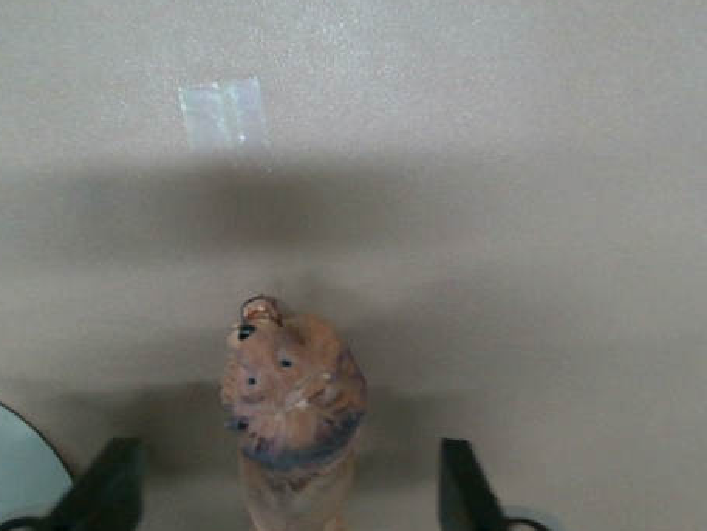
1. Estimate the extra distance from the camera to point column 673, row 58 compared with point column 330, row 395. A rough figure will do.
About 5 cm
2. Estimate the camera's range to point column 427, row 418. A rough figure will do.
About 20 cm
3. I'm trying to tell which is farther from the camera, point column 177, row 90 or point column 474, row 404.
Point column 474, row 404
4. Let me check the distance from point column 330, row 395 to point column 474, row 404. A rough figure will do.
About 8 cm
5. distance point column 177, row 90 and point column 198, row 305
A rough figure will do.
About 7 cm
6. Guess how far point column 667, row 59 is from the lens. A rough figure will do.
About 19 cm
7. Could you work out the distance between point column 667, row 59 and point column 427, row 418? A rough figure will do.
About 14 cm
